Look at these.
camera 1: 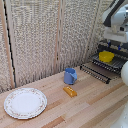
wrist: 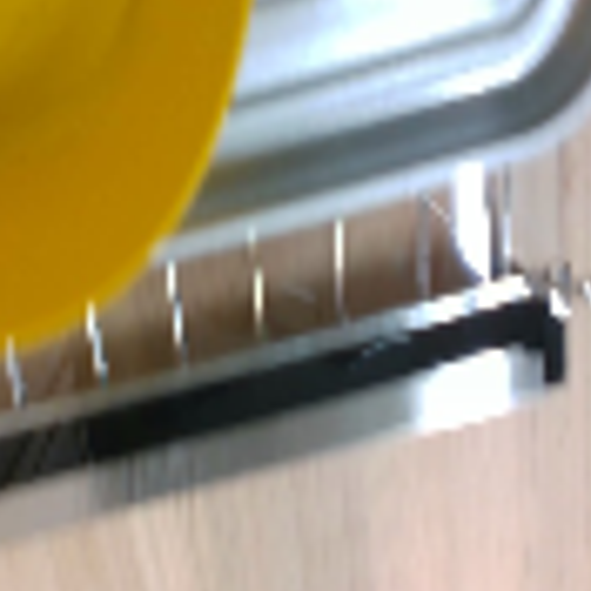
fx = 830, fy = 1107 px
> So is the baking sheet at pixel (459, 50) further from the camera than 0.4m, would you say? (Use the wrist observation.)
No.
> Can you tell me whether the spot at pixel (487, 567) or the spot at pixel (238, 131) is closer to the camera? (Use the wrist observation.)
The spot at pixel (238, 131), by the look of it.
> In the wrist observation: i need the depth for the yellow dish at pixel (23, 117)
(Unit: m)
0.185m or so.
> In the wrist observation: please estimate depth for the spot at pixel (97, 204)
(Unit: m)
Depth: 0.168m.
